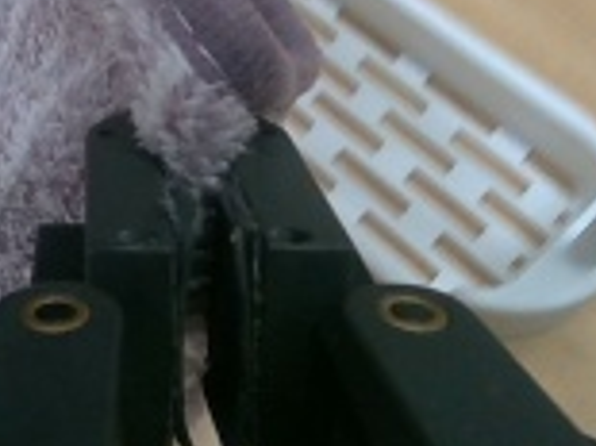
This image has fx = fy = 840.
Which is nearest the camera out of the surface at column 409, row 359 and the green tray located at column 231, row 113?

no green tray in this image

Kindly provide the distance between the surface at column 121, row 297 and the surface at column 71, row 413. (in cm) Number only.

2.0

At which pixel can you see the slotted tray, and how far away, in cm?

column 424, row 148, 22.6 centimetres

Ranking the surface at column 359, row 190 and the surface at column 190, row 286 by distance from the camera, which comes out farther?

surface at column 359, row 190

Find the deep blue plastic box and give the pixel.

not found

